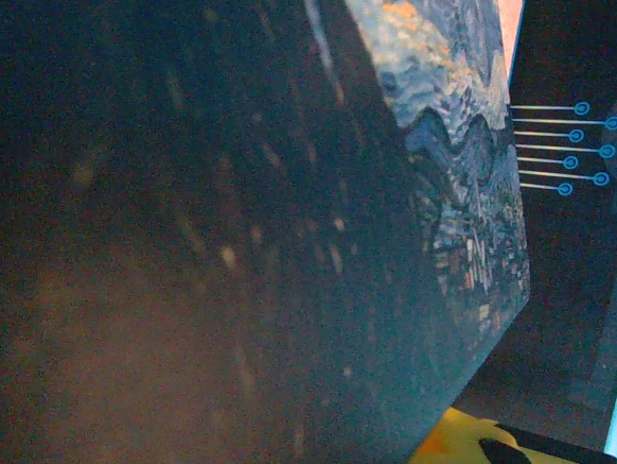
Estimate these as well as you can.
How far does the spot at pixel (526, 17) lie from the point of view of this shot, in centimeters? Return JSON. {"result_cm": 59.5}
How far is the spot at pixel (610, 339) away from the spot at pixel (480, 387), in centimeters? Return JSON. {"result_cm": 19.0}
Please report the distance between the lens and the spot at pixel (610, 339). (Unit: centimeters) Return JSON. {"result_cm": 53.8}
Which is nearest the camera out of the spot at pixel (480, 387) and the spot at pixel (606, 285)? Return JSON. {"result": "spot at pixel (606, 285)"}
Quick one: depth of the spot at pixel (535, 32), in centimeters? Return JSON. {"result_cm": 58.8}
How far back from the lens is the spot at pixel (581, 113), in centimeters? Return JSON. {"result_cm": 55.6}
Length of the straight line joining the spot at pixel (526, 17) and the spot at pixel (606, 285), in centimeters? Return JSON. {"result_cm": 39.5}
